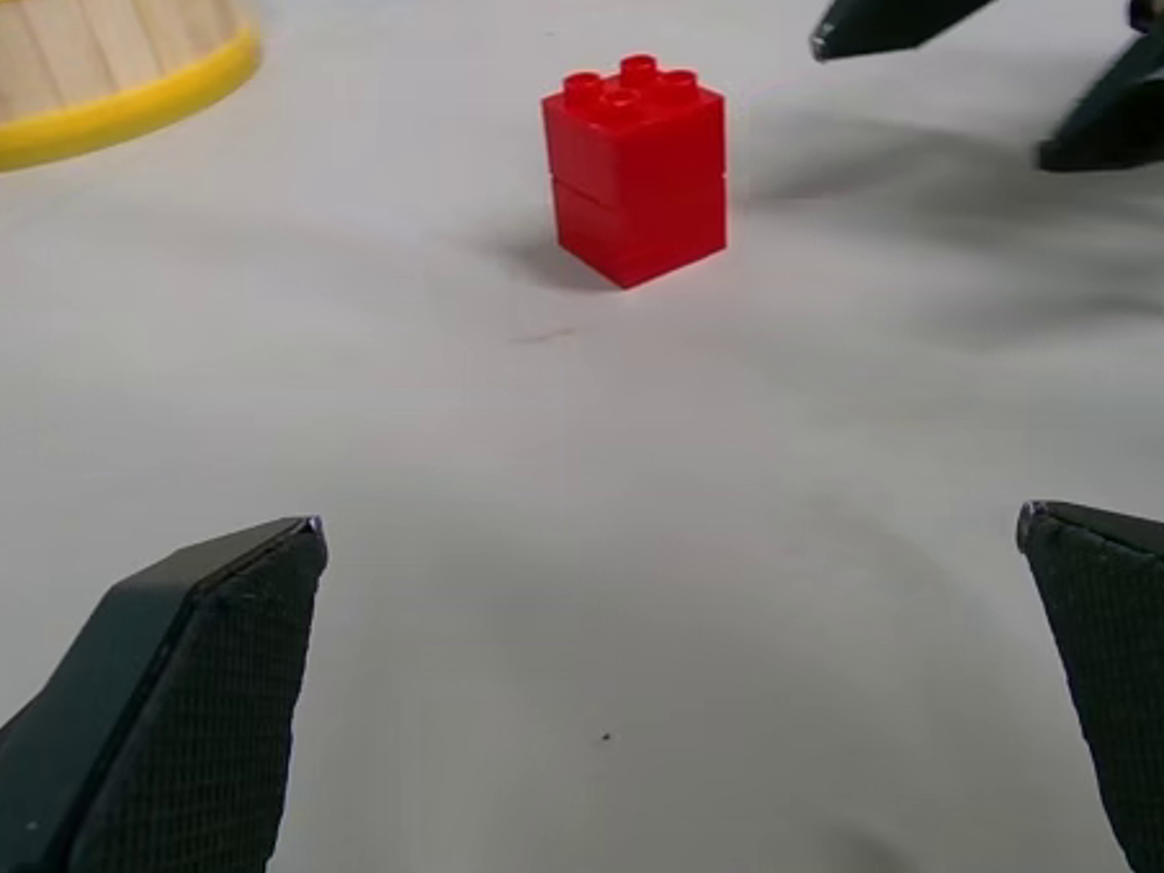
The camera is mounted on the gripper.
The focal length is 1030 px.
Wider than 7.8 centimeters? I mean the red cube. No.
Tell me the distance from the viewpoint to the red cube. Close to 21.5 centimeters.
